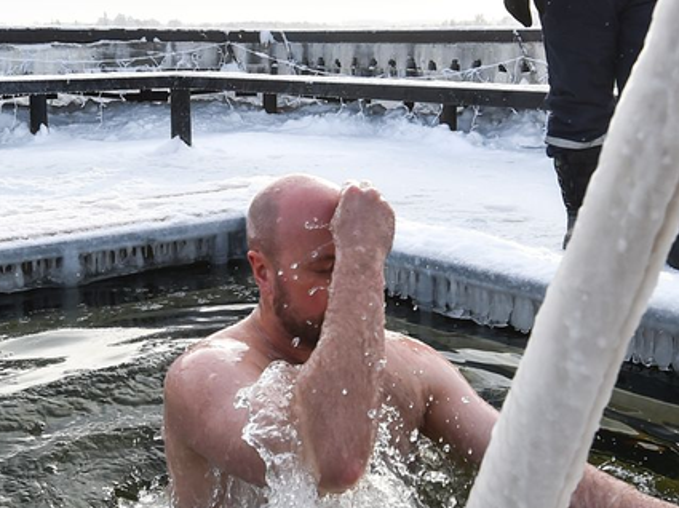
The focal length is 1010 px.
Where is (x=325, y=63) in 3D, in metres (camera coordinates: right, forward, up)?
(-0.18, 11.87, 2.26)

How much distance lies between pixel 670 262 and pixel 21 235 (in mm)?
2970

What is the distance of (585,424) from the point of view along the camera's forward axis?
88 centimetres

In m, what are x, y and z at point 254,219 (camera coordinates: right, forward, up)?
(-0.18, 2.11, 0.07)

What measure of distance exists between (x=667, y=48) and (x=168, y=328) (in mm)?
3791

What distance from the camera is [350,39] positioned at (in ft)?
37.7

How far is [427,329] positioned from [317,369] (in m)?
2.73

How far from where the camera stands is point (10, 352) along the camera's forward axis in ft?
13.2

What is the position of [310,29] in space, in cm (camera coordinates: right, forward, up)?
(-38, 1305, 293)

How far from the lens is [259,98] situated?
11419mm

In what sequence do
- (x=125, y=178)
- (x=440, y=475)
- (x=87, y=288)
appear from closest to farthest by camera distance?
(x=440, y=475) < (x=87, y=288) < (x=125, y=178)

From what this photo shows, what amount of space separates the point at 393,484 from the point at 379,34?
9327 mm

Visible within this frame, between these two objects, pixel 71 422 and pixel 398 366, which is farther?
pixel 71 422

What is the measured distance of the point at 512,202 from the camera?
6.32 meters

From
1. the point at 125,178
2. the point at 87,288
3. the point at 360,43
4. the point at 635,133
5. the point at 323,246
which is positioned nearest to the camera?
the point at 635,133

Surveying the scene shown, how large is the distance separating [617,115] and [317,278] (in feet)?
4.34

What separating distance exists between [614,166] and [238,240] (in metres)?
4.68

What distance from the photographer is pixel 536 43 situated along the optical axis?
987 centimetres

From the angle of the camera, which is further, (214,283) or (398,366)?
(214,283)

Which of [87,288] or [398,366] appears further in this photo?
[87,288]

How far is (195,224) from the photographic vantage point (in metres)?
5.26

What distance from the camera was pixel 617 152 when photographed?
0.81m

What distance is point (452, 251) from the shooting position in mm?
4572
